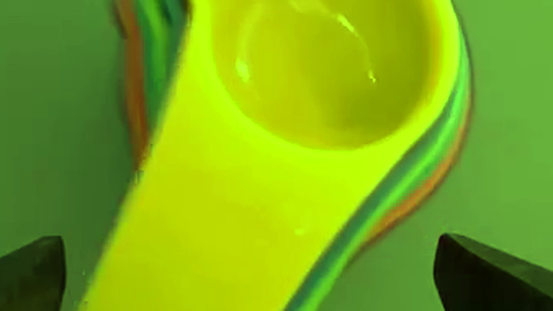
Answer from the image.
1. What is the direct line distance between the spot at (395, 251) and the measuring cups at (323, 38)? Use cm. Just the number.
8.6
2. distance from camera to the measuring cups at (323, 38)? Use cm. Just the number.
11.3
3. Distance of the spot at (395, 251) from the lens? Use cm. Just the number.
17.4
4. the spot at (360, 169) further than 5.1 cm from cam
yes
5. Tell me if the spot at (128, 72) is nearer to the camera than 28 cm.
yes
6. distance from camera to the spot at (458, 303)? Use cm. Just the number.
10.3
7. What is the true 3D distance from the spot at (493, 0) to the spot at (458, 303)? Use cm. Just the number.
13.3
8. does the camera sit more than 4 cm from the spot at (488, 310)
yes
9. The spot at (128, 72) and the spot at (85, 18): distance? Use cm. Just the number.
2.4
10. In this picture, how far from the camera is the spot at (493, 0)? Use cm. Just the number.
19.9
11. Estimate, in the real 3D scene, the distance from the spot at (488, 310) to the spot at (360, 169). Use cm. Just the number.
3.2
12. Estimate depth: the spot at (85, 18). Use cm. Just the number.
17.5
